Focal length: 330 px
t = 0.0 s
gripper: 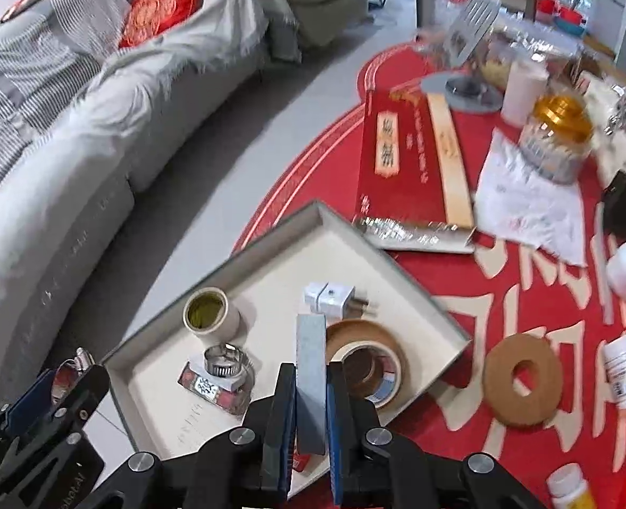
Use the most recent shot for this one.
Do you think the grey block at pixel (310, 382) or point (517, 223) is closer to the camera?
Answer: The grey block at pixel (310, 382)
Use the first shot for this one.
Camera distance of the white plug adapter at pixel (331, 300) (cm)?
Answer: ~28.2cm
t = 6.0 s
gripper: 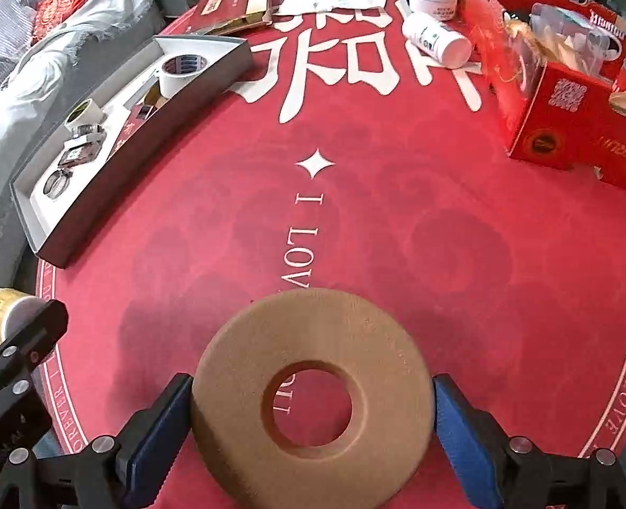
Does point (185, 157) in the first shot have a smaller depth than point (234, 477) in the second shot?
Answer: No
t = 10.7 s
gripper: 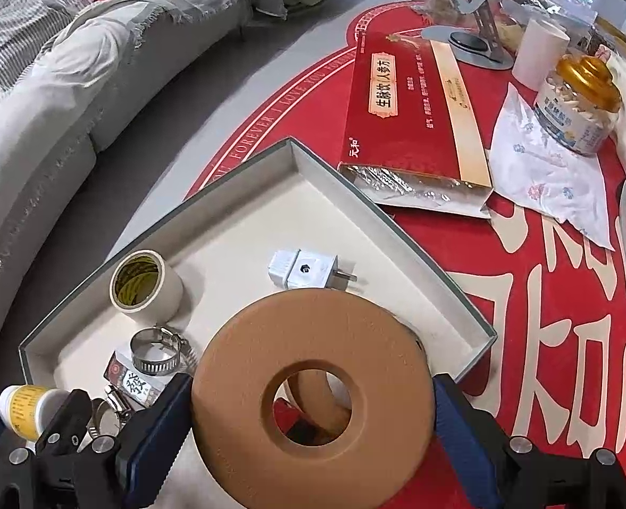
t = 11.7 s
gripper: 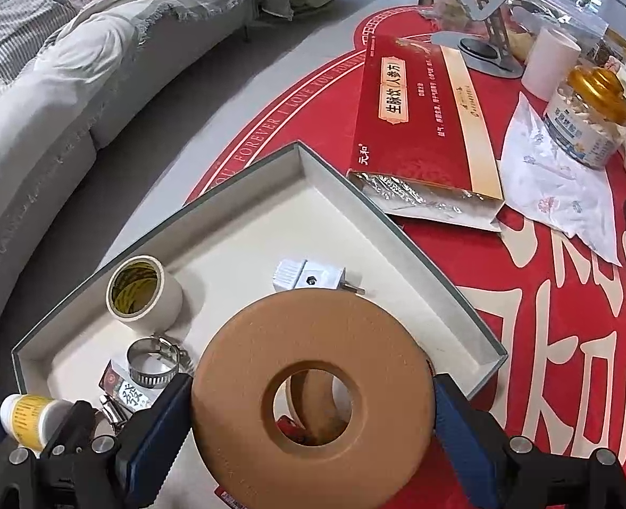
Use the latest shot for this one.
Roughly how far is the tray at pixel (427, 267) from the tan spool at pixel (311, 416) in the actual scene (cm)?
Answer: ~11.0cm
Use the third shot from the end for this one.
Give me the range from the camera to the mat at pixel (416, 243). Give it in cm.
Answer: ~19.4cm
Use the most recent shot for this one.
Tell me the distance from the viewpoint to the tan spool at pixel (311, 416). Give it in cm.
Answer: ~16.1cm
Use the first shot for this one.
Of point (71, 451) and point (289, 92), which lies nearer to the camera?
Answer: Point (71, 451)
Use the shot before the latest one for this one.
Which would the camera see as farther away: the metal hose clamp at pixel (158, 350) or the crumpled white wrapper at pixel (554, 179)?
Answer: The crumpled white wrapper
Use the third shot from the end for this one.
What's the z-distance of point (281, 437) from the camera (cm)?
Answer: ~9.6cm
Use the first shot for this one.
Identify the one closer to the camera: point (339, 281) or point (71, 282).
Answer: Point (339, 281)
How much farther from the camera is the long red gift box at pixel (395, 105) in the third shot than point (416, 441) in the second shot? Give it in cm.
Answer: 19.2cm
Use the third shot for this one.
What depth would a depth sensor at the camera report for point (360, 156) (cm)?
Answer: ~24.9cm
